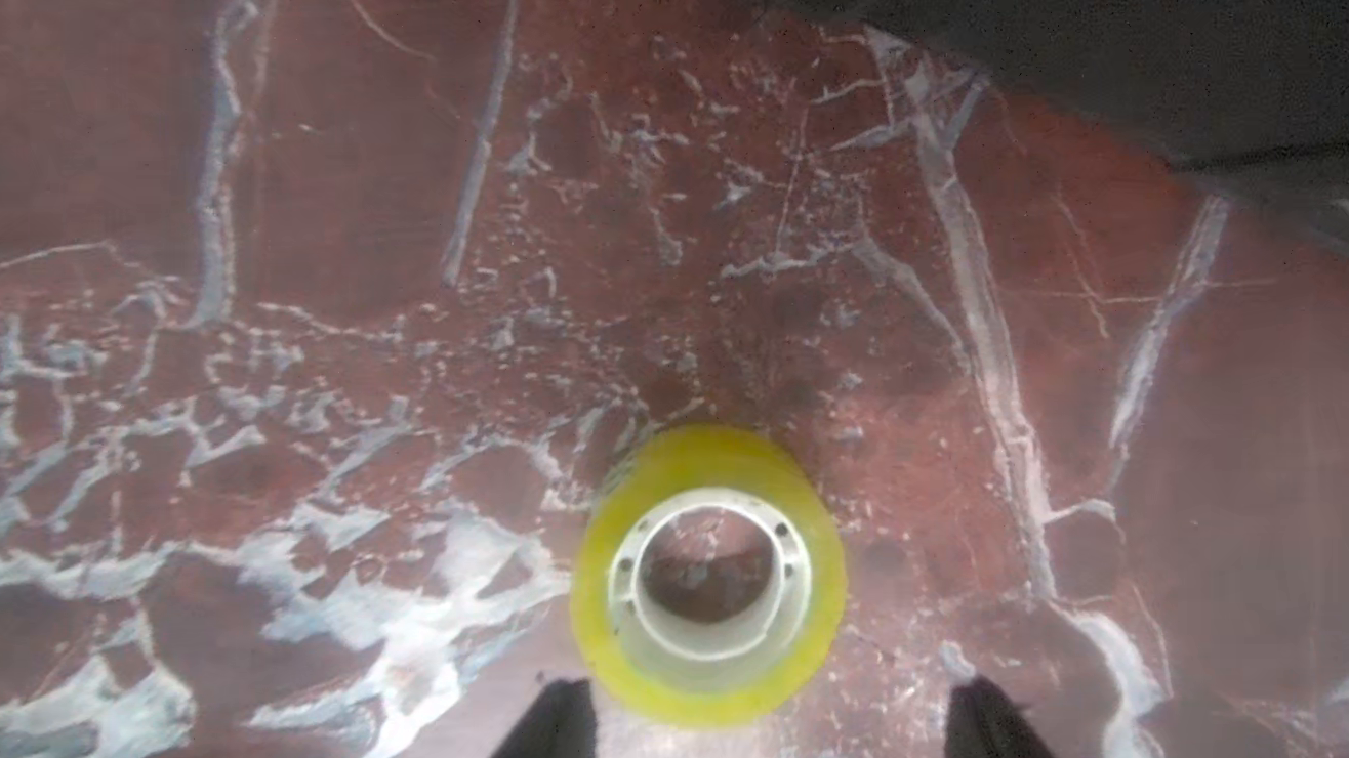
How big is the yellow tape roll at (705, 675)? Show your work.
Physical size ~ 4.8 cm
Edges: (585, 540), (840, 616)
Size in pixels = sqrt((840 - 585)**2 + (616 - 540)**2) = 266 px
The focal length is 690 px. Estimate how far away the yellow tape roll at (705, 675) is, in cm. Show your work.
Depth = focal length * physical size / size in pixels = 690 * 4.8 / 266 = 12.5 cm
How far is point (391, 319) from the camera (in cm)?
12.7
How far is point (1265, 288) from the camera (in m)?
0.151
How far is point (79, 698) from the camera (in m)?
0.126
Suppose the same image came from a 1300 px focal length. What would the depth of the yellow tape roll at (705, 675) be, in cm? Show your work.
Depth = focal length * physical size / size in pixels = 1300 * 4.8 / 266 = 23.5 cm
